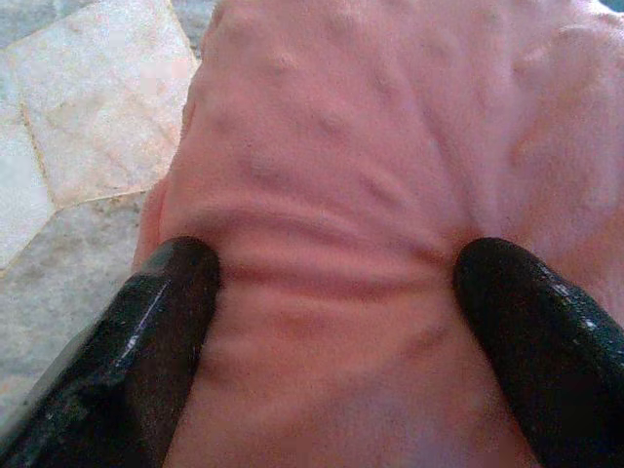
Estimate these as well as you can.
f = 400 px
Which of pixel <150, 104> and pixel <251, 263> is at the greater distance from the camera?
pixel <150, 104>
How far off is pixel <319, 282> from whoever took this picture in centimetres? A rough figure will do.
9
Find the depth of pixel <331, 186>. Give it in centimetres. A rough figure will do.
9
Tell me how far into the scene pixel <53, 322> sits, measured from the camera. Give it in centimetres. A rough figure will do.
36
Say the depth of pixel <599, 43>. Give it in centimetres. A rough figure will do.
10
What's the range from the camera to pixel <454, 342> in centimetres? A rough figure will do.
9
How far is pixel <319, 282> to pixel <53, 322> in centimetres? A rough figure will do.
36
